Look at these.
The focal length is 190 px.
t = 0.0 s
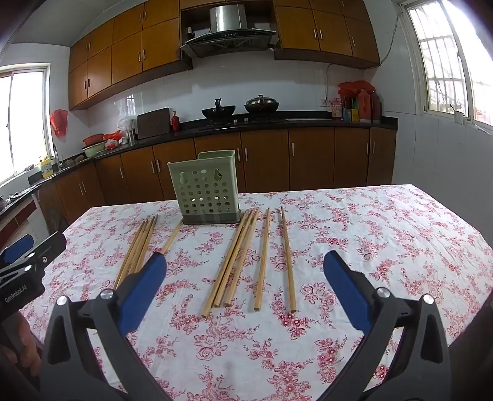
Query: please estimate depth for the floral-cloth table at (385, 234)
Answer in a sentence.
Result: Seen from the camera, the floral-cloth table at (385, 234) lies at a depth of 0.292 m.
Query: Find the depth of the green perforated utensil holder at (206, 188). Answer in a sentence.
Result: Looking through the camera, the green perforated utensil holder at (206, 188) is about 0.363 m away.
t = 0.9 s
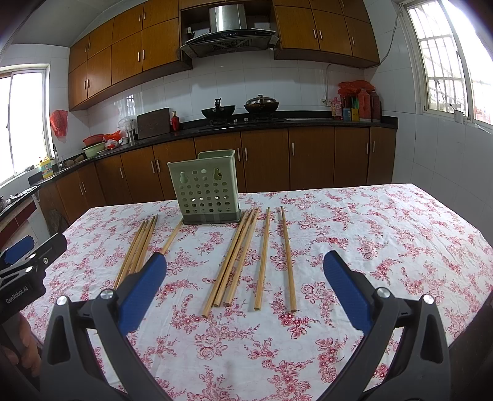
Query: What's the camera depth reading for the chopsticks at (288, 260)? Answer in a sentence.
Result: Seen from the camera, the chopsticks at (288, 260) lie at a depth of 0.273 m.
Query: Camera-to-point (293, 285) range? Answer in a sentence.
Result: In this image, the depth of point (293, 285) is roughly 0.231 m.
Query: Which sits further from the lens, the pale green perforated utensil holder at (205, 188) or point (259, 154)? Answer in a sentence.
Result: Of point (259, 154) and the pale green perforated utensil holder at (205, 188), the one farther from the camera is point (259, 154).
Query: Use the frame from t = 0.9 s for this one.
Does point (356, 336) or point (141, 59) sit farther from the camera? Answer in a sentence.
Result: From the camera's viewpoint, the farther of point (356, 336) and point (141, 59) is point (141, 59).
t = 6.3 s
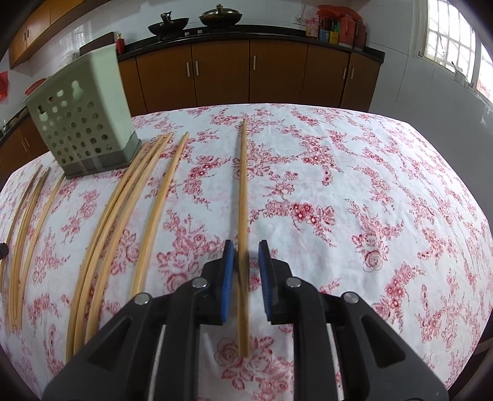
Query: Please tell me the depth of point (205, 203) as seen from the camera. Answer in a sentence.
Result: In this image, the depth of point (205, 203) is roughly 0.155 m.
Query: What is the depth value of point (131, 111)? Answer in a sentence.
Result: Point (131, 111) appears at a camera distance of 1.082 m.
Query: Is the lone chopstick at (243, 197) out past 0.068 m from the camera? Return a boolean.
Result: True
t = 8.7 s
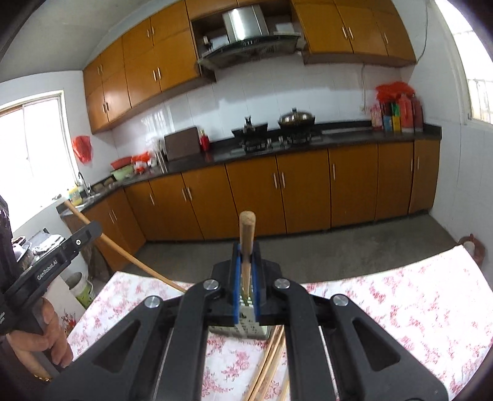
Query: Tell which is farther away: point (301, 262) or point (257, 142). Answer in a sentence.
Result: Given point (301, 262) and point (257, 142), the farther one from the lens is point (257, 142).
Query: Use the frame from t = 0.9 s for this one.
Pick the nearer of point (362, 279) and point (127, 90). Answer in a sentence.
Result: Depth-wise, of point (362, 279) and point (127, 90), the nearer is point (362, 279).
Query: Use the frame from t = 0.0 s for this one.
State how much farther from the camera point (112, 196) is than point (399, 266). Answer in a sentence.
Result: Along the viewing axis, point (112, 196) lies beyond point (399, 266) by 1.382 m.
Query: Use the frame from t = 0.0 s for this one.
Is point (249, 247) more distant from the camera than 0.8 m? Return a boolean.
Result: False
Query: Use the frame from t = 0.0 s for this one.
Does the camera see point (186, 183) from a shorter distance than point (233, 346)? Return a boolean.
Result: False
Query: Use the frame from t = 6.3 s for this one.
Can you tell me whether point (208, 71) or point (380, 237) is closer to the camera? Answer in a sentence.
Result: Out of point (208, 71) and point (380, 237), closest to the camera is point (380, 237).
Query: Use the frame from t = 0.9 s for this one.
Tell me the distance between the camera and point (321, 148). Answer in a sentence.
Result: Relative to the camera, point (321, 148) sits at a depth of 1.435 m.
